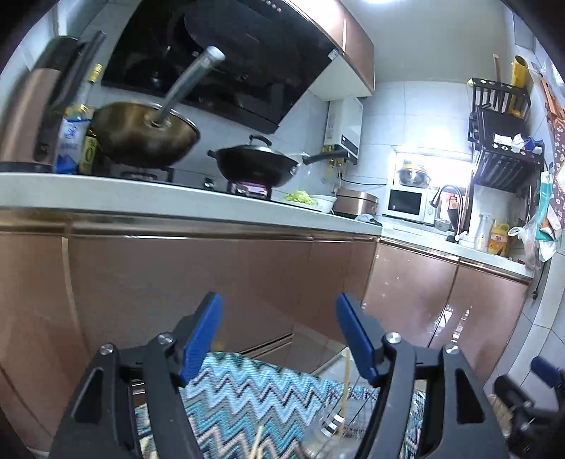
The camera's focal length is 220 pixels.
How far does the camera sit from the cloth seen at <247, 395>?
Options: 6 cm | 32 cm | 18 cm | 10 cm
32 cm
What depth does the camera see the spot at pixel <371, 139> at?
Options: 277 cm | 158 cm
158 cm
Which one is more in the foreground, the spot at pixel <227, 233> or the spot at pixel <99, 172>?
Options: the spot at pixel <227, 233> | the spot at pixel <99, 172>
the spot at pixel <227, 233>
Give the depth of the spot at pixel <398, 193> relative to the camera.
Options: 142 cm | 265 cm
142 cm
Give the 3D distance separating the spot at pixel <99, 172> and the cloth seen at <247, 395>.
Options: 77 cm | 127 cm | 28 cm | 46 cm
77 cm
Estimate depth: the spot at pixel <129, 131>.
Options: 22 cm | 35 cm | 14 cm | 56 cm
35 cm
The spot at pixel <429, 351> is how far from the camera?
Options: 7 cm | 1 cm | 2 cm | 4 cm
7 cm
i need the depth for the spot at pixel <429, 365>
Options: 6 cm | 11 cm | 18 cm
6 cm
